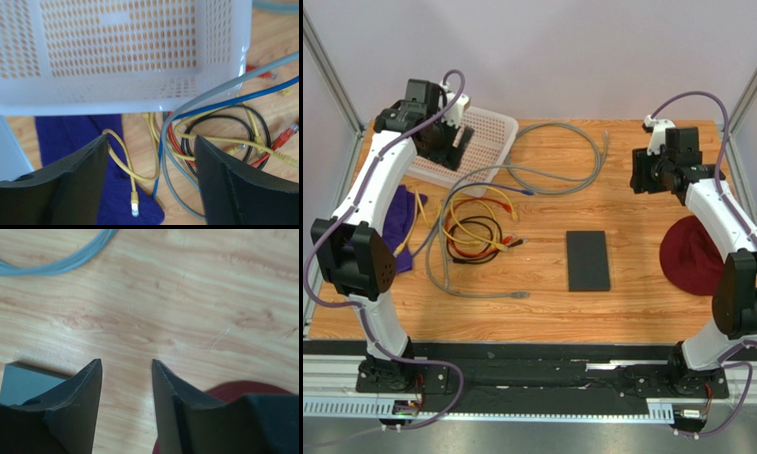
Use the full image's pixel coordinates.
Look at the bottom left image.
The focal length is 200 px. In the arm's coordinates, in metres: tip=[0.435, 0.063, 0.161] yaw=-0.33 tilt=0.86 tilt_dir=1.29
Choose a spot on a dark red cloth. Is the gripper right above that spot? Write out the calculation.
Dark red cloth: at (248, 388)
Spot straight below the gripper: (132, 349)
Error right in the image ≈ 0.164 m
Error up in the image ≈ -0.055 m
Image right, in the arm's axes = (cos(yaw), sin(yaw)) = (cos(-0.33), sin(-0.33)) = (0.946, -0.324)
Image up, in the arm's axes = (-sin(yaw), cos(yaw)) = (0.324, 0.946)
Move = error right × image right + error up × image up = 0.164 × (0.946, -0.324) + (-0.055) × (0.324, 0.946) = (0.137, -0.105) m
Target = tip + move = (0.435, 0.063) + (0.137, -0.105) = (0.572, -0.042) m
Length of the move = √(0.137² + (-0.105)²) = 0.173 m
Lined up (within 0.02 m)? 0.173 ≥ 0.02, so no
